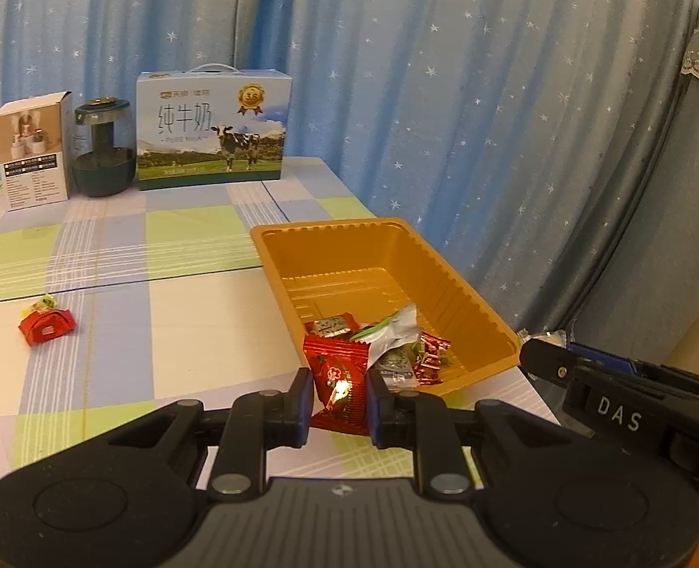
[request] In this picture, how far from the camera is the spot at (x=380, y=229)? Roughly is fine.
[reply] roughly 50 cm
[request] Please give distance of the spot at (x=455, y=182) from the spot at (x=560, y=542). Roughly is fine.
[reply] roughly 107 cm
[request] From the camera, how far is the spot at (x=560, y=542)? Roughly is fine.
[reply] roughly 4 cm
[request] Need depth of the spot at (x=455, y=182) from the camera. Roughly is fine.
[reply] roughly 102 cm
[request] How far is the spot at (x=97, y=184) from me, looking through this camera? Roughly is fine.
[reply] roughly 52 cm
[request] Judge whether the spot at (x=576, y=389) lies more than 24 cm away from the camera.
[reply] no
